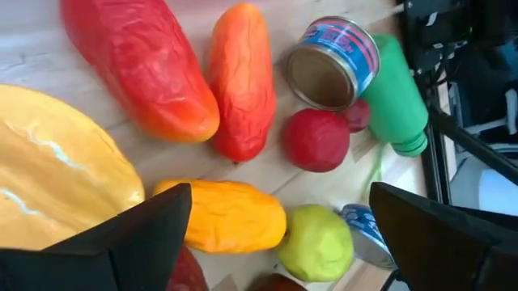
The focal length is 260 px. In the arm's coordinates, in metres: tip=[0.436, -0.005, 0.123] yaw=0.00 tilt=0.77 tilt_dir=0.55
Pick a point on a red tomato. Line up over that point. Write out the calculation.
Red tomato: pixel (315, 139)
Going straight down, the gripper lands at: (169, 175)
Error right in the image ≈ 0.116 m
Error up in the image ≈ 0.030 m
Image right, in the arm's axes = (cos(yaw), sin(yaw)) = (cos(0.00), sin(0.00)) = (1.000, 0.000)
Image up, in the arm's axes = (-sin(yaw), cos(yaw)) = (0.000, 1.000)
Move = error right × image right + error up × image up = 0.116 × (1.000, 0.000) + 0.030 × (0.000, 1.000) = (0.116, 0.030) m
New position = tip + move = (0.436, -0.005) + (0.116, 0.030) = (0.552, 0.025) m
Length of the move = √(0.116² + 0.030²) = 0.120 m
Already lined up (within 0.02 m)? 0.120 ≥ 0.02, so no
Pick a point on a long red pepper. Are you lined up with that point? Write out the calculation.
Long red pepper: pixel (138, 65)
Going straight down, the gripper lands at: (169, 175)
Error right in the image ≈ -0.038 m
Error up in the image ≈ 0.066 m
Image right, in the arm's axes = (cos(yaw), sin(yaw)) = (cos(0.00), sin(0.00)) = (1.000, 0.000)
Image up, in the arm's axes = (-sin(yaw), cos(yaw)) = (0.000, 1.000)
Move = error right × image right + error up × image up = -0.038 × (1.000, 0.000) + 0.066 × (0.000, 1.000) = (-0.038, 0.066) m
New position = tip + move = (0.436, -0.005) + (-0.038, 0.066) = (0.398, 0.061) m
Length of the move = √((-0.038)² + 0.066²) = 0.076 m
Lined up (within 0.02 m)? 0.076 ≥ 0.02, so no
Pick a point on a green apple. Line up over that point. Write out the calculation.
Green apple: pixel (315, 242)
Going straight down, the gripper lands at: (169, 175)
Error right in the image ≈ 0.109 m
Error up in the image ≈ -0.062 m
Image right, in the arm's axes = (cos(yaw), sin(yaw)) = (cos(0.00), sin(0.00)) = (1.000, 0.000)
Image up, in the arm's axes = (-sin(yaw), cos(yaw)) = (0.000, 1.000)
Move = error right × image right + error up × image up = 0.109 × (1.000, 0.000) + (-0.062) × (0.000, 1.000) = (0.109, -0.062) m
New position = tip + move = (0.436, -0.005) + (0.109, -0.062) = (0.545, -0.067) m
Length of the move = √(0.109² + (-0.062)²) = 0.125 m
Already lined up (within 0.02 m)? 0.125 ≥ 0.02, so no
